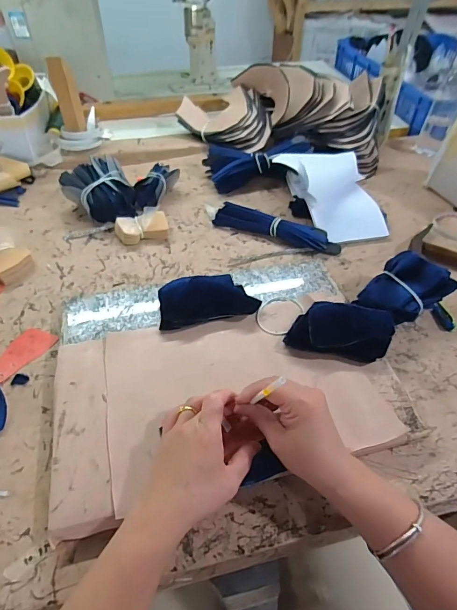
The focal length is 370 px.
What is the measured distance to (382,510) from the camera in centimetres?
32.1

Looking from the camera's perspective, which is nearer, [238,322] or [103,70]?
[238,322]

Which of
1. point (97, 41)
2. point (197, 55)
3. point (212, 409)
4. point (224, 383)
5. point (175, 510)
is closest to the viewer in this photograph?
point (175, 510)

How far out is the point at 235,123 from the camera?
0.82m

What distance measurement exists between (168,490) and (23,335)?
0.32 metres

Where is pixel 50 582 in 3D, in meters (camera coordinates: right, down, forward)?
(-0.158, 0.246, 0.332)

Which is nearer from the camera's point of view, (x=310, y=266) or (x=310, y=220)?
(x=310, y=266)

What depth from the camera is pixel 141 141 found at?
0.82 m

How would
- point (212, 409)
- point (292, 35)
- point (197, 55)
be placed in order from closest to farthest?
point (212, 409)
point (197, 55)
point (292, 35)

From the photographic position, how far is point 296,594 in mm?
483

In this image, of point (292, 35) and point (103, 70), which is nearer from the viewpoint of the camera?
point (103, 70)

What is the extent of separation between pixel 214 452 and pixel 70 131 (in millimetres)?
728

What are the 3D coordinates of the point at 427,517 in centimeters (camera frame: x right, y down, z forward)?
(17.3, 18.5, 32.6)

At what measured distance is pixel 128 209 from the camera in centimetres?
66.6

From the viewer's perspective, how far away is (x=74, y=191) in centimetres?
65.9

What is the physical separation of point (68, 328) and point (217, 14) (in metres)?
2.15

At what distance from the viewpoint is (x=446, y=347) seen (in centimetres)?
51.5

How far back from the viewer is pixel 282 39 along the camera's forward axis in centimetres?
202.8

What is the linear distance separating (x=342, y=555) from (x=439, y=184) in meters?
0.68

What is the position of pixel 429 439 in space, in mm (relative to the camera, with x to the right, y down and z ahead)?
(229, 153, 427)

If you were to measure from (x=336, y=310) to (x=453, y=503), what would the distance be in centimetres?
24.4

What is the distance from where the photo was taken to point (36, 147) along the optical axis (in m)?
0.76

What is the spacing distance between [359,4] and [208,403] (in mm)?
2322
